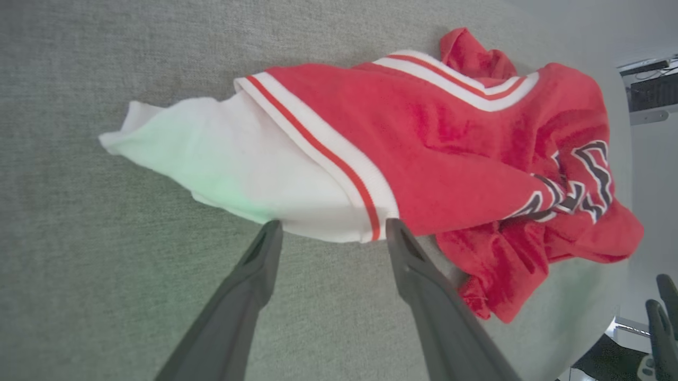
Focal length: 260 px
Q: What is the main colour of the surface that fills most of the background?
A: The surface is grey.
Q: I'm trying to figure out if the surface at 95,94 or the surface at 400,74 is closer to the camera. Which? Reply in plain English.
A: Comparing the surface at 95,94 with the surface at 400,74, the nearer to the camera is the surface at 95,94.
Q: need distance the garment at 450,137 to the surface at 114,174
Measure in cm. Reply in plain English.
A: The surface at 114,174 lies at a distance from the garment at 450,137 of about 18.4 centimetres.
Q: Please report the distance between the lens and the surface at 253,257. Measure in cm. Reply in plain English.
A: From where the picture was taken, the surface at 253,257 is about 8.3 centimetres away.
Q: What distance separates the garment at 450,137 from the camera? Measure in cm. Reply in plain English.
A: The distance between the camera and the garment at 450,137 comes out to 16.6 centimetres.
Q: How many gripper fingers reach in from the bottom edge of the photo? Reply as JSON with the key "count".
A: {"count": 2}
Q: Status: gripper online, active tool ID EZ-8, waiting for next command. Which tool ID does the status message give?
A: Tool ID EZ-8
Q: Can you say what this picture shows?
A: A crumpled red and white piece of clothing lies on a grey surface, with a gripper's dark fingers reaching towards it.
